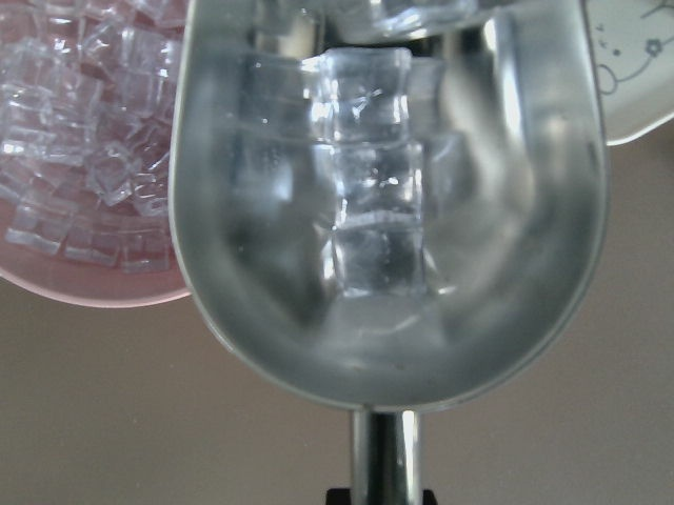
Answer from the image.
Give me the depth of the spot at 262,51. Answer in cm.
Approximately 13.3 cm.
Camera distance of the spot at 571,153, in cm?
About 12.6 cm.
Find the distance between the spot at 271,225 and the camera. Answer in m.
It's roughly 0.128 m from the lens.
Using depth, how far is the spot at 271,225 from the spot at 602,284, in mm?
Looks like 224 mm.
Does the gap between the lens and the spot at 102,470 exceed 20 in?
nope
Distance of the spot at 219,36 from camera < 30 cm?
yep
